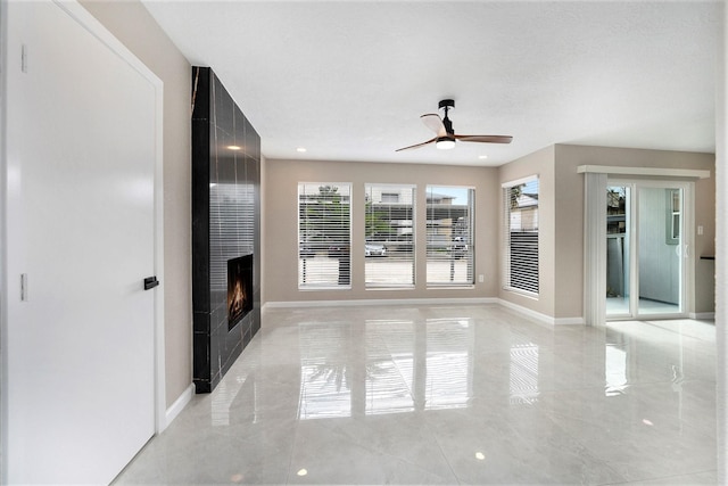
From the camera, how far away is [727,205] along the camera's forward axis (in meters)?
0.81

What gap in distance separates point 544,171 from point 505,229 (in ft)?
4.66

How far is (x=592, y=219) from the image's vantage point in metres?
4.55

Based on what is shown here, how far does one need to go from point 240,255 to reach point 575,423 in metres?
3.23

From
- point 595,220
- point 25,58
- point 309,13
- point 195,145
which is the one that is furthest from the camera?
point 595,220

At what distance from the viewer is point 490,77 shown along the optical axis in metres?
2.62

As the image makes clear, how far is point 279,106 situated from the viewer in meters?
3.24

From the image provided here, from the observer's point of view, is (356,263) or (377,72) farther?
(356,263)

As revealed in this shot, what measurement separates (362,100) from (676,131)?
4039 millimetres

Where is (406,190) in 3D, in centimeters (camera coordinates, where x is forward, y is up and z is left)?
(593, 100, -82)

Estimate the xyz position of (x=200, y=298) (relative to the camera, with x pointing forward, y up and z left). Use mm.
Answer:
(2477, -445, 1304)

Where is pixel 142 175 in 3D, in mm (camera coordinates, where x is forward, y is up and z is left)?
(1815, 393, 1295)

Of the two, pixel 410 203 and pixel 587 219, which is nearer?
pixel 587 219

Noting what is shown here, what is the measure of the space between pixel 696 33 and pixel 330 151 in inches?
161

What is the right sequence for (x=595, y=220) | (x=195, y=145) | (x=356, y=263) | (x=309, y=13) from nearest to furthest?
(x=309, y=13) < (x=195, y=145) < (x=595, y=220) < (x=356, y=263)

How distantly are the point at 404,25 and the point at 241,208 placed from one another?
7.70 feet

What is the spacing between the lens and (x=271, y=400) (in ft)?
8.04

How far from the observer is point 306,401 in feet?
7.97

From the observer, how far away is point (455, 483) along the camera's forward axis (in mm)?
1629

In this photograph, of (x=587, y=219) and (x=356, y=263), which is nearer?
(x=587, y=219)

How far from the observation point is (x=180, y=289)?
2287 millimetres

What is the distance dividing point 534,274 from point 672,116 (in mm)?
2643

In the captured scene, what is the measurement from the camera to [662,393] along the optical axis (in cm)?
258
